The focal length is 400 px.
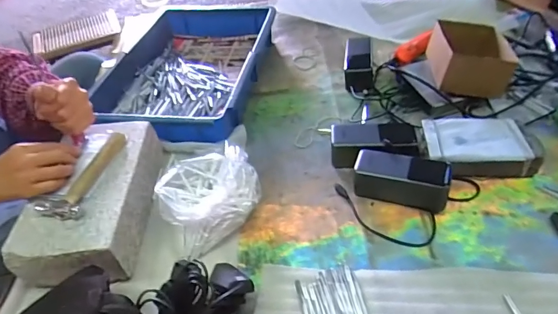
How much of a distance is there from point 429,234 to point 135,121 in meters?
0.488

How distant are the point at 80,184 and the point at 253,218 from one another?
0.245 meters

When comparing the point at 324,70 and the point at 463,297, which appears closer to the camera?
the point at 463,297

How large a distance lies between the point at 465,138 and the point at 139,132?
51.5 centimetres

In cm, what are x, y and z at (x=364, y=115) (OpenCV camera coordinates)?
(16.0, -7.8, 75.0)

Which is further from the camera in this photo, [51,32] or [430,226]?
[51,32]

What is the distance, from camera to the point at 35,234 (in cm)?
50.8

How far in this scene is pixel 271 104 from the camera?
0.798m

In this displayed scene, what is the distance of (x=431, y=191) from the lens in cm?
55.7

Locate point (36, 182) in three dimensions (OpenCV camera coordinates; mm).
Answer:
(-330, 35, 545)

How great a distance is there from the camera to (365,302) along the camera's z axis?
0.481 meters

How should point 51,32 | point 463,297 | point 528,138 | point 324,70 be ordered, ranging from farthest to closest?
point 51,32, point 324,70, point 528,138, point 463,297

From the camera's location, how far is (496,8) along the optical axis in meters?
1.096

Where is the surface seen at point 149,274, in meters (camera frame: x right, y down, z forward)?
(-0.176, 0.160, 0.545)

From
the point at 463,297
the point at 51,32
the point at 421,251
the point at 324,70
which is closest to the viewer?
the point at 463,297

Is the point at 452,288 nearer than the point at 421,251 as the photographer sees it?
Yes

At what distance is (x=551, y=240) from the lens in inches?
20.78

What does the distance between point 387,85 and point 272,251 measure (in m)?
0.439

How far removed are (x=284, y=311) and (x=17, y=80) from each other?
1.944 ft

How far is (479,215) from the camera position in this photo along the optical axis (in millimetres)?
563

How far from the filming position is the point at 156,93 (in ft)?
2.707

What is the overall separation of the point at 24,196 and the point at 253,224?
1.045 ft

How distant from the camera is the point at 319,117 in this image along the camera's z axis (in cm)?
75.4
